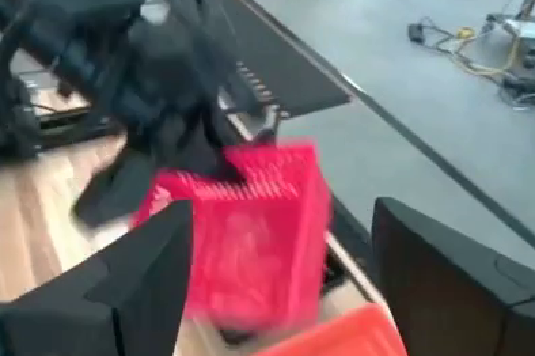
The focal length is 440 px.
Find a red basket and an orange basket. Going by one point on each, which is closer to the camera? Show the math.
Red basket: pixel (280, 257), depth ≈ 24.7 cm
Orange basket: pixel (349, 352), depth ≈ 46.6 cm
Compare the depths: 24.7 < 46.6
Closer: red basket
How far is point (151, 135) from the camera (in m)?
0.274
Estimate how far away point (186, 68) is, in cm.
25.1
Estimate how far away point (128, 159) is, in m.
0.259
